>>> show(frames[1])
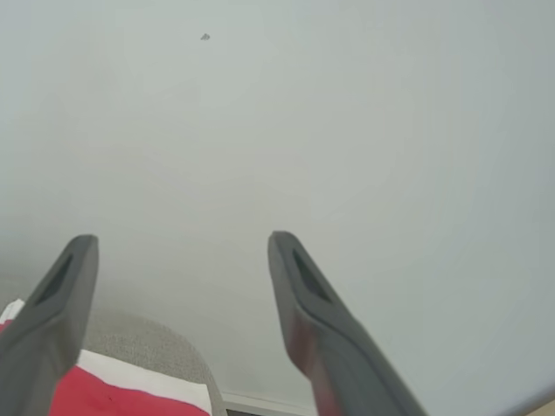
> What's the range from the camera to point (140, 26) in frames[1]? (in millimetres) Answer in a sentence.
The distance between the lens and point (140, 26) in frames[1] is 328 millimeters.
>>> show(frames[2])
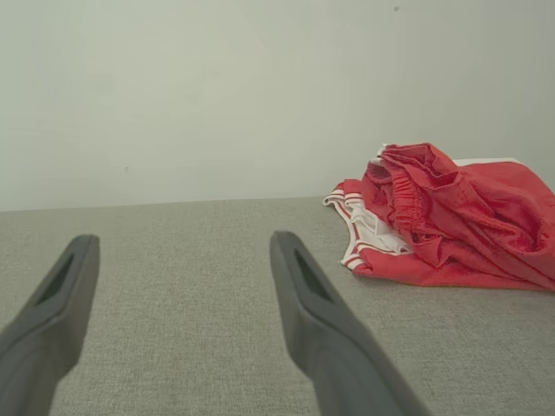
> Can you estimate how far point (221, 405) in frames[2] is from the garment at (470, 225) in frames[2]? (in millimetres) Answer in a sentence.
The Euclidean distance from the garment at (470, 225) in frames[2] to point (221, 405) in frames[2] measures 225 millimeters.
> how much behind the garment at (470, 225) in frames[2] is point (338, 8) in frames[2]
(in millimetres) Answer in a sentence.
Depth-wise, point (338, 8) in frames[2] exceeds the garment at (470, 225) in frames[2] by 263 millimeters.
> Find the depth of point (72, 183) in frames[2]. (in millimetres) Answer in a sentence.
The z-distance from the camera to point (72, 183) in frames[2] is 643 millimeters.
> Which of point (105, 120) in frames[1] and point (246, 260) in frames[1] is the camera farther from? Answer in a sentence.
Comparing point (246, 260) in frames[1] and point (105, 120) in frames[1], the more distant object is point (246, 260) in frames[1].
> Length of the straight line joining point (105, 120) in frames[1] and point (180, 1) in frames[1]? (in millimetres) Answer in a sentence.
From point (105, 120) in frames[1] to point (180, 1) in frames[1] it is 114 millimeters.
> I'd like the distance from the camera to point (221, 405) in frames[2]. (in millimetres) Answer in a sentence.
Seen from the camera, point (221, 405) in frames[2] lies at a depth of 232 millimeters.
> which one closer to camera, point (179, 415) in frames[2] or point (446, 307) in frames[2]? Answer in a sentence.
Of point (446, 307) in frames[2] and point (179, 415) in frames[2], the one nearer the lens is point (179, 415) in frames[2].
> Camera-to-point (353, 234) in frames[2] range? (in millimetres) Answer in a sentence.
Point (353, 234) in frames[2] is at a depth of 399 millimeters.
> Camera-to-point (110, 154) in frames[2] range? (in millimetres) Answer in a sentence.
The depth at point (110, 154) in frames[2] is 634 millimeters.
